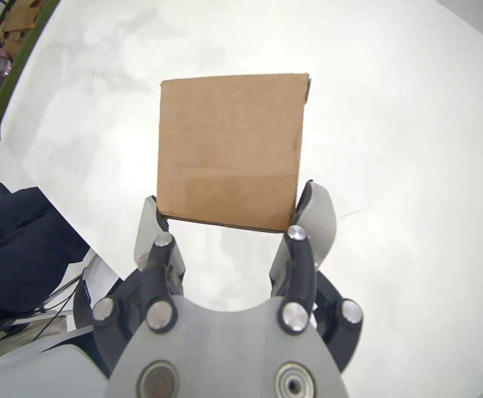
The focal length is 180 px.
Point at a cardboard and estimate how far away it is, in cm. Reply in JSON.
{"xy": [230, 134], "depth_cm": 9.0}
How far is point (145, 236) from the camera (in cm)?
9.6
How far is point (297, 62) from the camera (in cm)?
22.1
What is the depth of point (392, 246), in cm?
20.7
